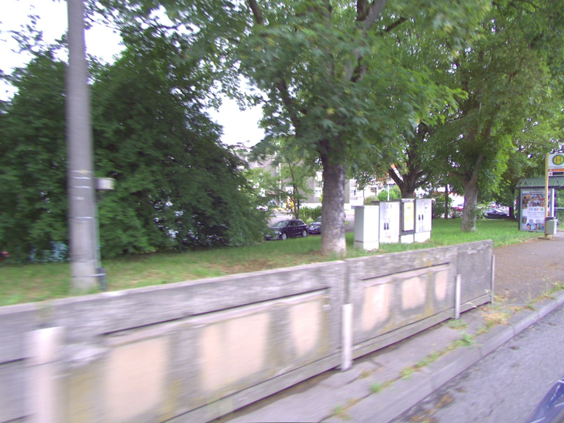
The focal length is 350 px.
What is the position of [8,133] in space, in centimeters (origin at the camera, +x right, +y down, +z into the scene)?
(-515, -142, 669)

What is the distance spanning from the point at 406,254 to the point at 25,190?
818 centimetres

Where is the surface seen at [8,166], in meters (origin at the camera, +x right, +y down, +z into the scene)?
(-5.45, -0.87, 7.07)

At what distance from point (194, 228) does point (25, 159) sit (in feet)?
14.4

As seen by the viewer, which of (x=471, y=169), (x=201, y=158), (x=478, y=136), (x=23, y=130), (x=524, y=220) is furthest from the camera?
(x=524, y=220)

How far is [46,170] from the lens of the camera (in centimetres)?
817

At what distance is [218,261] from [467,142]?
12029 millimetres

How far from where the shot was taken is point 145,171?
7326 millimetres

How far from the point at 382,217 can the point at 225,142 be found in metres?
5.72

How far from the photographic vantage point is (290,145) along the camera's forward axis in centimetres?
606

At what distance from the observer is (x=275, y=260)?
7.10m

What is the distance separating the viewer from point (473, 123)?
1487 cm

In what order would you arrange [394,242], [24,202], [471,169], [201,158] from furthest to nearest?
[471,169], [201,158], [394,242], [24,202]

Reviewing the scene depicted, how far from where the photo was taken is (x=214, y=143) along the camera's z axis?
474 inches

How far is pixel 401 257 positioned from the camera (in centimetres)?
787

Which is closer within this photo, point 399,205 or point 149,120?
point 149,120

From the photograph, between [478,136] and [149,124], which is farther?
[478,136]

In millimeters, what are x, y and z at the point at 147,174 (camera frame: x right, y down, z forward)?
(-2794, -750, 7346)

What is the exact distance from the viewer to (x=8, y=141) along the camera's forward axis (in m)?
7.08

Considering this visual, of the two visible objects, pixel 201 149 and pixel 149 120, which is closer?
pixel 149 120

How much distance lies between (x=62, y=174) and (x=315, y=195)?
5601cm

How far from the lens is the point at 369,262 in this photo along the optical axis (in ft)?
23.8

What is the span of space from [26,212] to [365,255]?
704 centimetres
